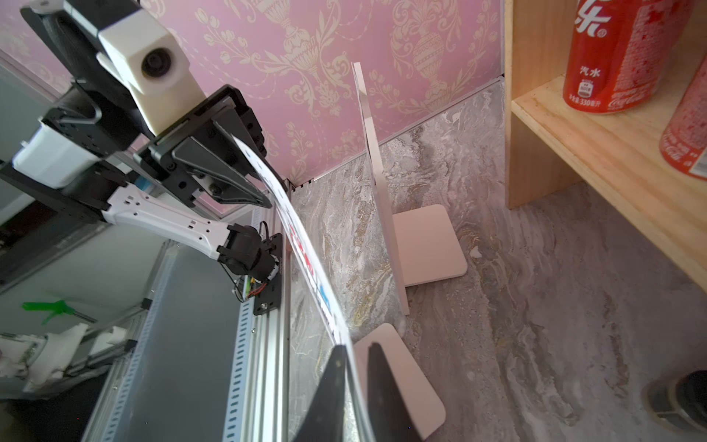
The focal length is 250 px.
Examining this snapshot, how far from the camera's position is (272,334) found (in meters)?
0.528

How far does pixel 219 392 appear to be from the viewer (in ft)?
1.679

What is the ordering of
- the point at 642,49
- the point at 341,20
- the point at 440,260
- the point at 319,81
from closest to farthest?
the point at 642,49
the point at 440,260
the point at 341,20
the point at 319,81

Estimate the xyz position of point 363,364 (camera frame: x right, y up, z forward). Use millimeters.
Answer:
(15, -222, 401)

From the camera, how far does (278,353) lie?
500 millimetres

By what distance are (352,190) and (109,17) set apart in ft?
1.757

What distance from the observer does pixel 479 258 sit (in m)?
0.424

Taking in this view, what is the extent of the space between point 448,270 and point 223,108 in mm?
392

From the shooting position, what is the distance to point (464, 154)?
0.555 metres

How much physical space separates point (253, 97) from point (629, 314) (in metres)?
0.795

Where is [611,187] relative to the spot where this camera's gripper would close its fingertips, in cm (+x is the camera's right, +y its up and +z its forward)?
(20.6, 7.2, 10.3)

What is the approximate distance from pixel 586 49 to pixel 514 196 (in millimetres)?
251

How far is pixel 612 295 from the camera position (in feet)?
1.066

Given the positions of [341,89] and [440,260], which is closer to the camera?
[440,260]

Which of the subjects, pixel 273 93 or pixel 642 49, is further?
pixel 273 93

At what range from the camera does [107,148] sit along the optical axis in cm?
26.6

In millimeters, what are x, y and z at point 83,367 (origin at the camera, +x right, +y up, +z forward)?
(-810, -420, 742)

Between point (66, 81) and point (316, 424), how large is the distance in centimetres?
86.7

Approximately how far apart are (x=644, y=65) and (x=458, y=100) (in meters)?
0.540

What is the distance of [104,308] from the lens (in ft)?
4.098

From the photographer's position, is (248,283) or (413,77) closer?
(248,283)

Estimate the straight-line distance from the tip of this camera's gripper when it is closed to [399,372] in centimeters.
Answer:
33.7

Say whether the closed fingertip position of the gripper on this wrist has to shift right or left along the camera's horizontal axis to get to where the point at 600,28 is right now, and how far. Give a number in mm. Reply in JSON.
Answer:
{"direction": "right", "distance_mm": 184}

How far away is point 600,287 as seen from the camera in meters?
0.335

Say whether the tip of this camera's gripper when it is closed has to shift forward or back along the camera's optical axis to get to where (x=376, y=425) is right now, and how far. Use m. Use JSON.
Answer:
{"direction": "back", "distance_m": 0.035}

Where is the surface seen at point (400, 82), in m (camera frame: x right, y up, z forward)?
(0.126, 0.339, 0.670)

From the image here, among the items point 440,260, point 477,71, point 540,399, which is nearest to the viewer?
point 540,399
